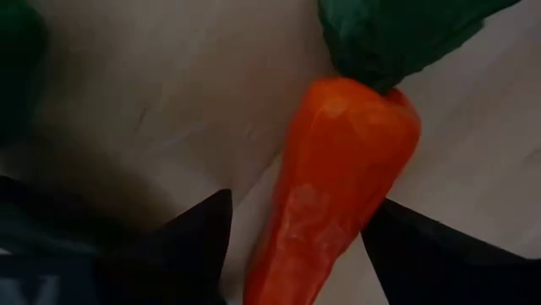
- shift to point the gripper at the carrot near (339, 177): 0.008m to the right, then 0.025m up
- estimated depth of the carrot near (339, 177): 0.073m
